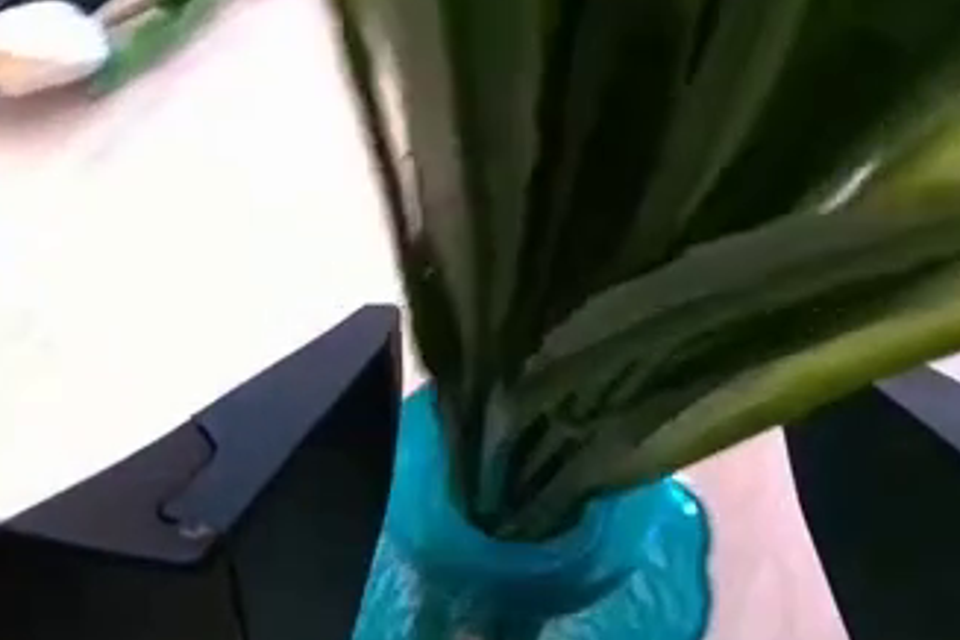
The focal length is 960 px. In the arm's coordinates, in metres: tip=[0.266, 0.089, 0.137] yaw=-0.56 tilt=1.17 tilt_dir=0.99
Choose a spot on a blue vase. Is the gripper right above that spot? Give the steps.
Blue vase: at (529, 562)
Going straight down, the gripper lands: below the picture
Error right in the picture: about -0.005 m
Error up in the picture: about -0.020 m, ignoring height (the point only appears above the landing spot because of the viewpoint)
Picture right, in the arm's axes = (cos(yaw), sin(yaw)) = (cos(-0.56), sin(-0.56)) = (0.847, -0.531)
Picture up, in the arm's axes = (-sin(yaw), cos(yaw)) = (0.531, 0.847)
Move = error right * picture right + error up * picture up = -0.005 * (0.847, -0.531) + (-0.020) * (0.531, 0.847) = (-0.015, -0.014) m
New position = tip + move = (0.266, 0.089) + (-0.015, -0.014) = (0.251, 0.075) m
Distance to move = sqrt((-0.015)^2 + (-0.014)^2) = 0.021 m
Lined up (within 0.02 m)? 0.021 >= 0.02, so no
